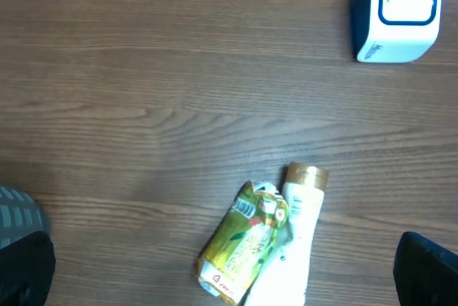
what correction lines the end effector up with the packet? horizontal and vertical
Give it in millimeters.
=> 18 millimeters right, 204 millimeters down
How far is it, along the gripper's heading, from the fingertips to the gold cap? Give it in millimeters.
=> about 248 millimeters
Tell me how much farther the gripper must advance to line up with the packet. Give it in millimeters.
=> about 195 millimeters
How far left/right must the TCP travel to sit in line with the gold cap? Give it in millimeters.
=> 99 millimeters right
